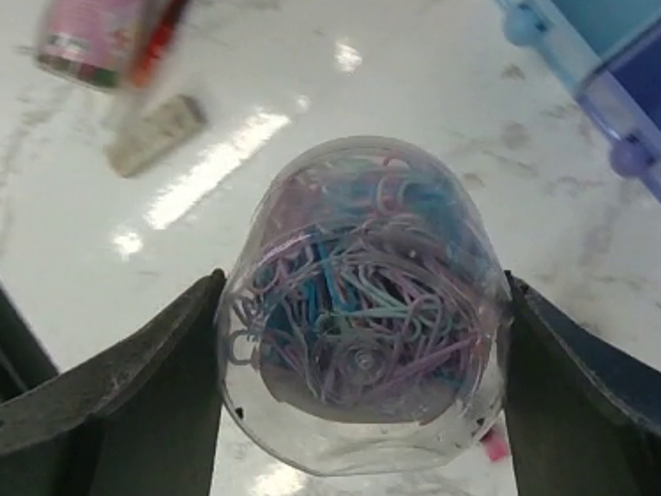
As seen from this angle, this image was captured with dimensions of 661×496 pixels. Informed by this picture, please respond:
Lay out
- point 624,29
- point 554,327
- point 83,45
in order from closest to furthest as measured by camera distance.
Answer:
point 554,327 < point 624,29 < point 83,45

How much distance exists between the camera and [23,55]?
1.315ft

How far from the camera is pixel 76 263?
0.402 metres

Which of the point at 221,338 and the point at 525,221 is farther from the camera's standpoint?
the point at 525,221

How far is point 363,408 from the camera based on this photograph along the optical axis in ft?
0.407

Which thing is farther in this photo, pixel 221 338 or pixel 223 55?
pixel 223 55

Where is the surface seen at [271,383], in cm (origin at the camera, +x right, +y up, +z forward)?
(-1.0, -2.4, 12.6)

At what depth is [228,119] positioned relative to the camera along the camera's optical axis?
37.4cm

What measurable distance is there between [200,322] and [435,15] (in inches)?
10.59

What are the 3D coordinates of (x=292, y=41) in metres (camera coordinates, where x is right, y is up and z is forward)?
(-0.020, 0.110, 0.362)

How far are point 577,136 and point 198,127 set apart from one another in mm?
198

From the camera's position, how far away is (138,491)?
89 mm

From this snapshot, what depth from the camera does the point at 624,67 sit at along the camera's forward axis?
32.3 centimetres

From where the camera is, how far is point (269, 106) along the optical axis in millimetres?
368

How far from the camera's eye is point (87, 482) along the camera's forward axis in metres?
0.074

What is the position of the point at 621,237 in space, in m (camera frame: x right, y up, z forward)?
(0.143, 0.005, 0.330)

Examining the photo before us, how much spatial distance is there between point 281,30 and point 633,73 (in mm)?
181

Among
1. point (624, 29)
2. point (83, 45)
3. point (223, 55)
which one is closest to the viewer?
point (624, 29)

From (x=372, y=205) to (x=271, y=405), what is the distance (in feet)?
0.134

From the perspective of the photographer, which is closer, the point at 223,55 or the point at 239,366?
the point at 239,366

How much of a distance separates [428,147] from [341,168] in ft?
0.666

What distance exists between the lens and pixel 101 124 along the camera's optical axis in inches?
15.44

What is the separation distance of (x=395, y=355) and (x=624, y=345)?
0.252m
